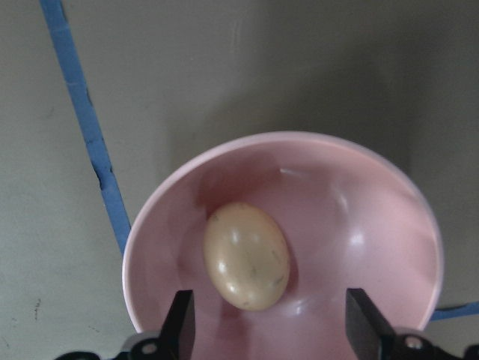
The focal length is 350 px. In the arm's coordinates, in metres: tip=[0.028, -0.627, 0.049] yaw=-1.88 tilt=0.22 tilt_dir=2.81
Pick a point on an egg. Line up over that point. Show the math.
Egg: pixel (245, 247)
Spot straight below the gripper: (267, 295)
Offset right in the picture ≈ -0.010 m
Offset up in the picture ≈ 0.024 m
Picture right, in the arm's axes = (cos(yaw), sin(yaw)) = (cos(-1.88), sin(-1.88)) = (-0.304, -0.953)
Picture up, in the arm's axes = (-sin(yaw), cos(yaw)) = (0.953, -0.304)
Move = offset right * picture right + offset up * picture up = -0.010 * (-0.304, -0.953) + 0.024 * (0.953, -0.304) = (0.026, 0.002) m
Goal = tip + move = (0.028, -0.627) + (0.026, 0.002) = (0.054, -0.625) m
Length of the move = sqrt(0.026^2 + 0.002^2) = 0.026 m
Lined up already (within 0.02 m)? 0.026 >= 0.02, so no
